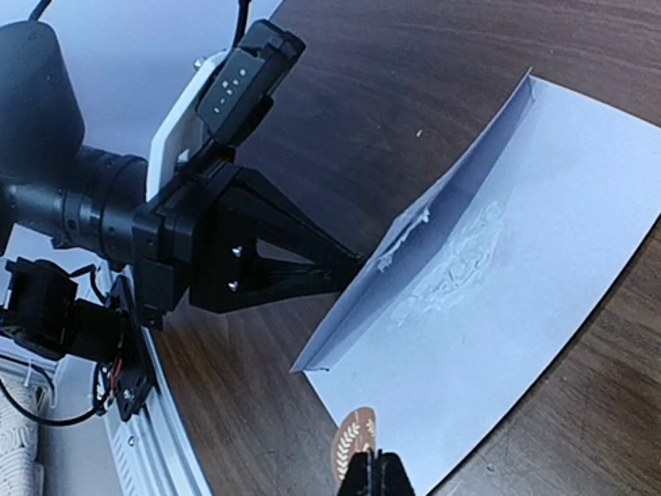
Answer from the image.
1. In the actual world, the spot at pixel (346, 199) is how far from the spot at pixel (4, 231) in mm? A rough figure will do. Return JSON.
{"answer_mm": 221}
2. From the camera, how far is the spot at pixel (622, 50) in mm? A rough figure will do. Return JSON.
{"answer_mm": 194}
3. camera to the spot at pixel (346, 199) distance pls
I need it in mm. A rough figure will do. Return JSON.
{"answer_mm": 305}
